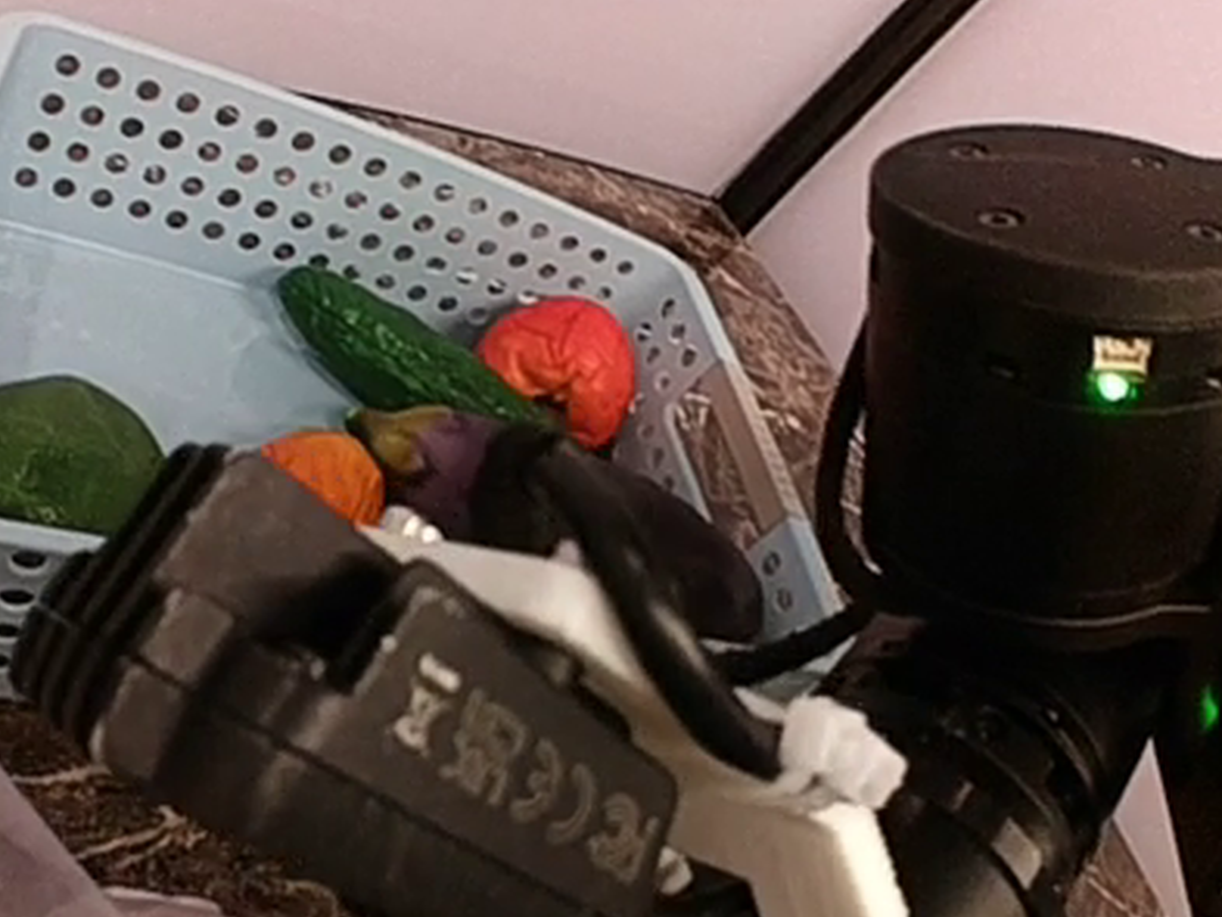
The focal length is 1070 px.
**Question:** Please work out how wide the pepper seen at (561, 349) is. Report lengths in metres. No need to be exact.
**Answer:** 0.06 metres

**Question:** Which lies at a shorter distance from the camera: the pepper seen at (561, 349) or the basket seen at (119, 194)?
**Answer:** The basket is nearer the lens.

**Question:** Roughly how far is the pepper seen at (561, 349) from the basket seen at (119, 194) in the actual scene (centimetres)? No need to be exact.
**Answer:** Straight line: 17 centimetres.

